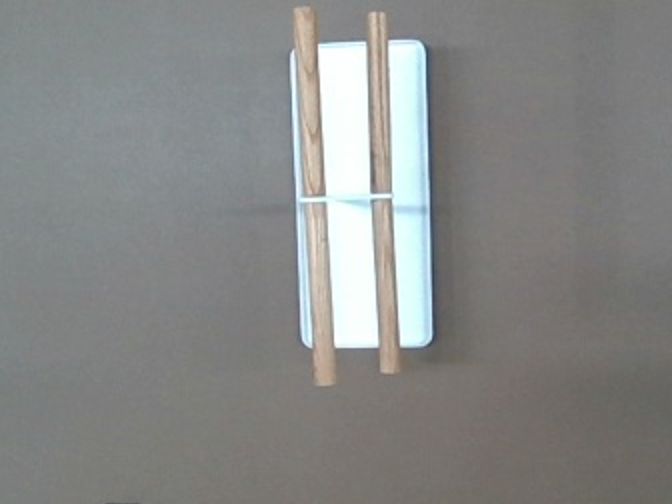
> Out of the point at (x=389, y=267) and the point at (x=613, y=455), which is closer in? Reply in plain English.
Between the point at (x=389, y=267) and the point at (x=613, y=455), the one closer to the camera is the point at (x=389, y=267).
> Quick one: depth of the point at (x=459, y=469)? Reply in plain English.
Relative to the camera, the point at (x=459, y=469) sits at a depth of 24.5 in.
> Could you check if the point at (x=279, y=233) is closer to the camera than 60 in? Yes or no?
yes
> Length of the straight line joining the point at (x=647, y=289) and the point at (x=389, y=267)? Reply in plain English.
The straight-line distance between the point at (x=647, y=289) and the point at (x=389, y=267) is 8.7 in.
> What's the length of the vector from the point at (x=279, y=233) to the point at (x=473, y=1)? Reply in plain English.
The actual distance between the point at (x=279, y=233) and the point at (x=473, y=1) is close to 9.4 in.
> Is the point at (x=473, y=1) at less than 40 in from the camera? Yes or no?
yes
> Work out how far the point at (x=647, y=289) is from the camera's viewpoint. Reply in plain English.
The distance between the lens and the point at (x=647, y=289) is 23.2 in.
